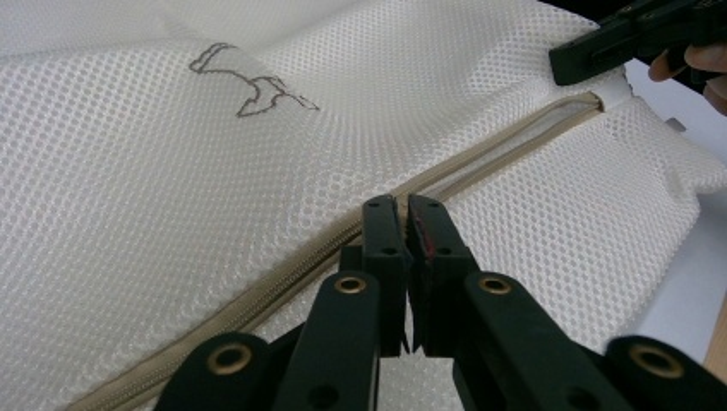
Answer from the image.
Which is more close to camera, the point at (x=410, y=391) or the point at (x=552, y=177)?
The point at (x=410, y=391).

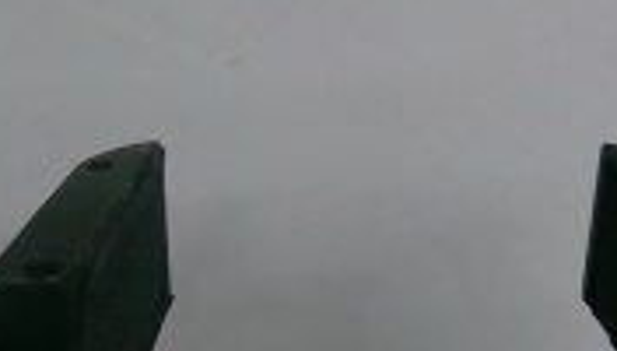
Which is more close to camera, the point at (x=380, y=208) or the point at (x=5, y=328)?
The point at (x=5, y=328).

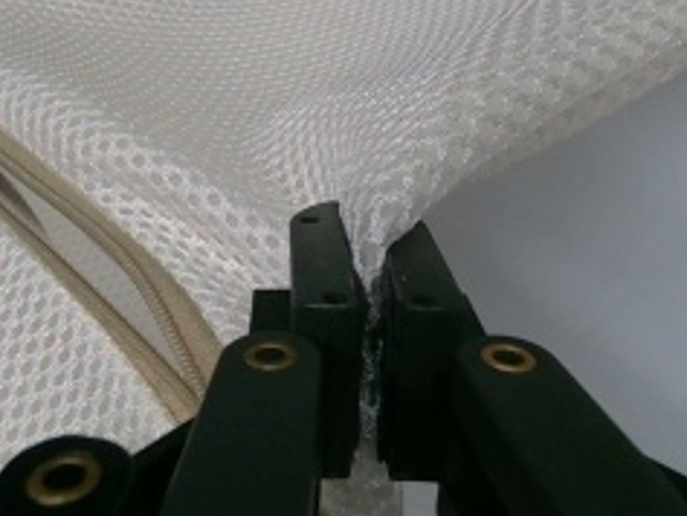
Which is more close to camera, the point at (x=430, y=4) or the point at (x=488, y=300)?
The point at (x=488, y=300).

